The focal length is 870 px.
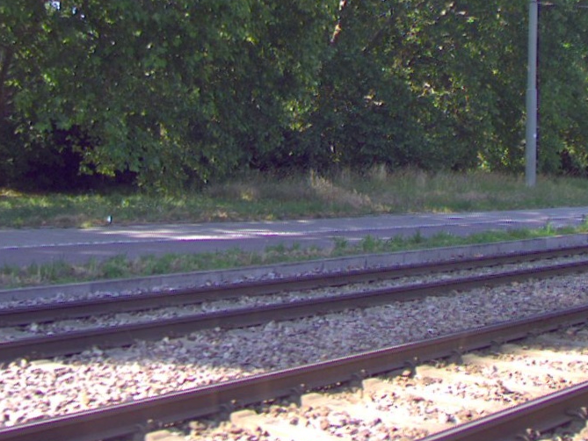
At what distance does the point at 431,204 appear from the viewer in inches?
942

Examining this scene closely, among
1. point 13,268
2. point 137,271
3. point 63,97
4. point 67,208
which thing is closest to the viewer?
point 13,268

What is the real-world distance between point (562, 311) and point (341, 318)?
2194mm

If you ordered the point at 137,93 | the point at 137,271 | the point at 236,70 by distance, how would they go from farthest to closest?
1. the point at 236,70
2. the point at 137,93
3. the point at 137,271

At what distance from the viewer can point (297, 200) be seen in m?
22.6

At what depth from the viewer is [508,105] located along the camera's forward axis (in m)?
43.9

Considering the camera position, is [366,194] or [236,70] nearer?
[366,194]

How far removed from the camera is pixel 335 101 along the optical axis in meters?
36.3

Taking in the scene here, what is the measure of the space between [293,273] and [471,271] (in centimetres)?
343

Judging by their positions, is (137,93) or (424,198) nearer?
(137,93)

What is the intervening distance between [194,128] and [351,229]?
14.6 metres

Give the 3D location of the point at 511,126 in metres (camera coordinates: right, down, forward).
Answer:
(10.35, -4.42, 44.35)

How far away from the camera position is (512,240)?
16544 mm

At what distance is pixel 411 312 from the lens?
850 cm

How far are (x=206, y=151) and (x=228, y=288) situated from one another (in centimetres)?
1509

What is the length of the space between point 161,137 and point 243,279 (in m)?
12.5

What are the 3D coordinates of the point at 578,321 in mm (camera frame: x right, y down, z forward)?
(2666, 919, 8891)

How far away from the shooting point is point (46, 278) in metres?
9.24

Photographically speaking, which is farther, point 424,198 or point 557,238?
point 424,198

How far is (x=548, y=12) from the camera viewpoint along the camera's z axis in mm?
39446

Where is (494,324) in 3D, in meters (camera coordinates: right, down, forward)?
(1.64, 0.83, 7.68)

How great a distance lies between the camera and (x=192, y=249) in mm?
11724

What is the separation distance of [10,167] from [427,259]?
1752cm
